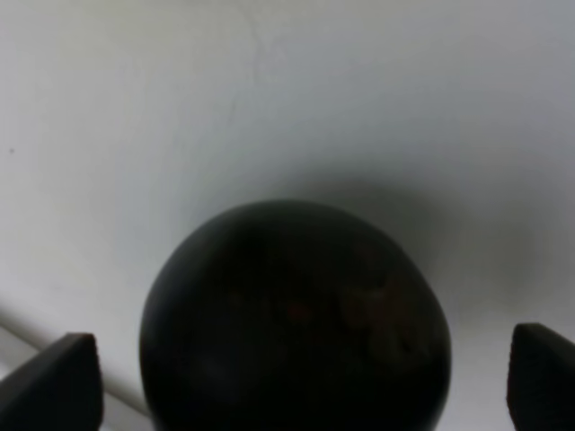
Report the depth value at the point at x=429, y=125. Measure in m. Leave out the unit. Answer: 0.134
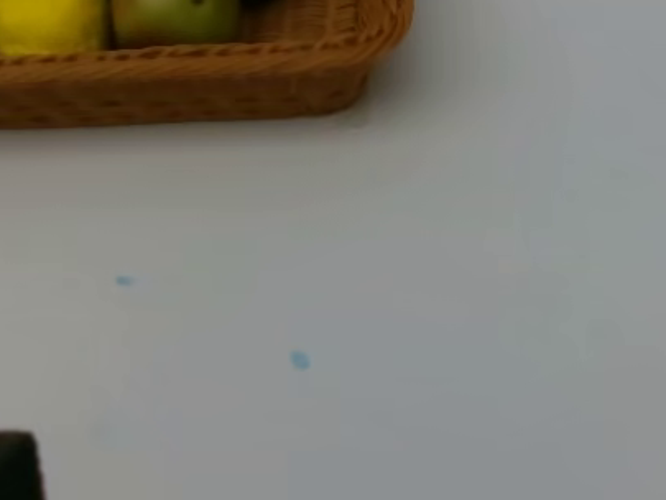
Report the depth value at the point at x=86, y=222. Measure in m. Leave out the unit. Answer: 0.518
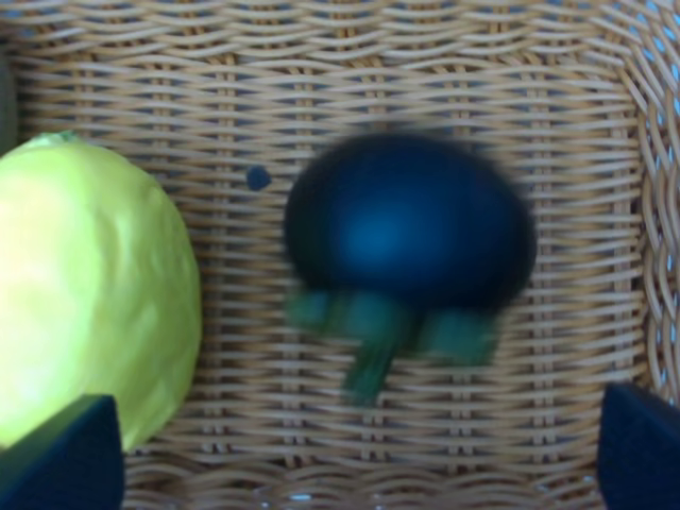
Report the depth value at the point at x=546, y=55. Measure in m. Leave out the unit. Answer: 0.228
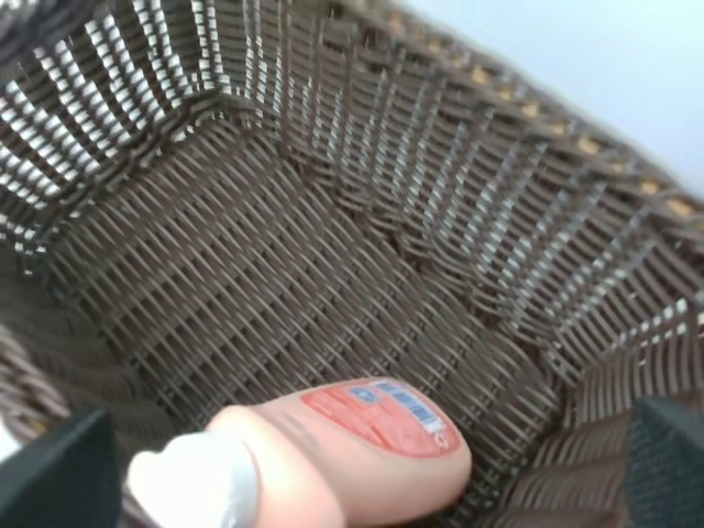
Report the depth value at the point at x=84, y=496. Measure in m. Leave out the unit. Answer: 0.101
